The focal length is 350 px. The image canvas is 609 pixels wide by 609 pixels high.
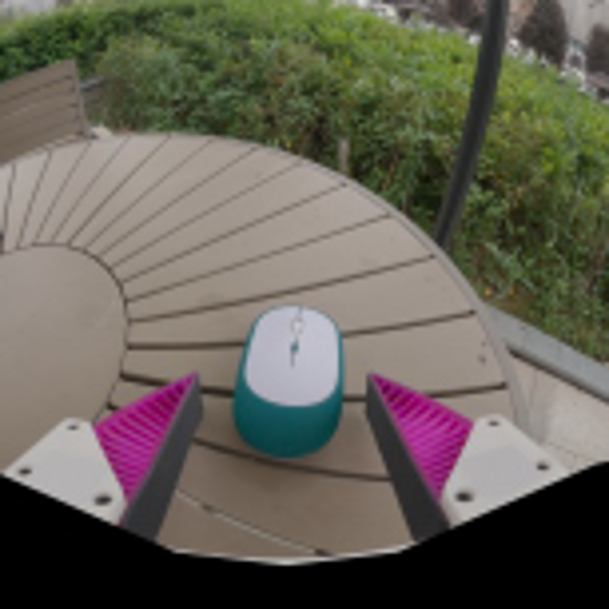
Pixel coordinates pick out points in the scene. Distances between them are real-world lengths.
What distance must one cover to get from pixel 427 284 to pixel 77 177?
1.400ft

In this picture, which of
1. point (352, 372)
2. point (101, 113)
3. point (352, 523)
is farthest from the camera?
point (101, 113)

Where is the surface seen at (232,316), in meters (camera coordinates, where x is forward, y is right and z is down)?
(0.244, -0.050, 0.009)

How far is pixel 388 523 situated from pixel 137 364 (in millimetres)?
180

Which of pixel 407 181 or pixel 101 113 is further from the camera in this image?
pixel 101 113

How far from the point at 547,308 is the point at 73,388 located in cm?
155.5

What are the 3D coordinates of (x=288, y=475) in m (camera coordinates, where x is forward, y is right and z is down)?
(0.174, -0.007, 0.094)

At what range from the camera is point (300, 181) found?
0.380 meters

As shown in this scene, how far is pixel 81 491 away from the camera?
67 mm

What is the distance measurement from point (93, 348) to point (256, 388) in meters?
0.128

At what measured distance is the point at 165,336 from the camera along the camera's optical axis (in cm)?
22.5

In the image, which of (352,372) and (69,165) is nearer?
(352,372)

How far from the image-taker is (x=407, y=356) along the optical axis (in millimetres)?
234

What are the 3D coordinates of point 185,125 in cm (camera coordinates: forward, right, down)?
(191.8, -76.3, -112.4)

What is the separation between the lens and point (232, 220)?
319 mm

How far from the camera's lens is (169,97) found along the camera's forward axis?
5.996 feet

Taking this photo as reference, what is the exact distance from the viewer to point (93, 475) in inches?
2.94

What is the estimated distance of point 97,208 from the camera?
313 millimetres

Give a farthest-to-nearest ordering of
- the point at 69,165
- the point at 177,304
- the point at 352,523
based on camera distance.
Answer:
the point at 69,165 > the point at 177,304 > the point at 352,523

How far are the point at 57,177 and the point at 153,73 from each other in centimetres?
204.0

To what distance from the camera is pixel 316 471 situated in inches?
7.02

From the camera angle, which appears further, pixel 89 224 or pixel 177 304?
pixel 89 224

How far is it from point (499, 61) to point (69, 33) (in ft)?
11.122
